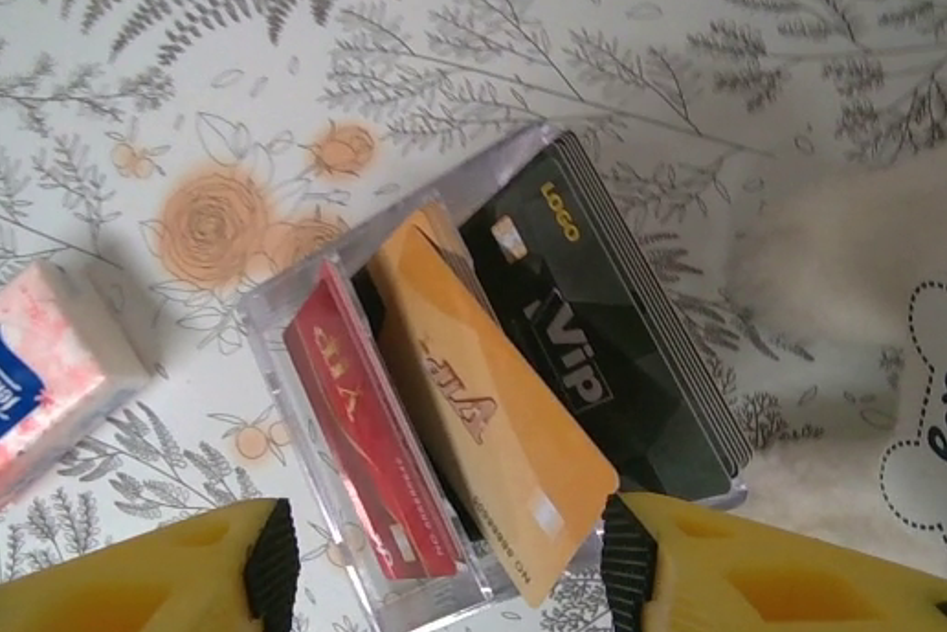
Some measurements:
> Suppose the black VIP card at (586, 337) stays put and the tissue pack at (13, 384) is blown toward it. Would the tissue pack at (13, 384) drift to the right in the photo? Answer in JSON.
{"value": "yes"}
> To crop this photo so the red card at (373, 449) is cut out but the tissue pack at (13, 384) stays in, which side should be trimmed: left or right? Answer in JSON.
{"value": "right"}
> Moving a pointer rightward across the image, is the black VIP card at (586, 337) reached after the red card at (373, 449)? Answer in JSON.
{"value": "yes"}
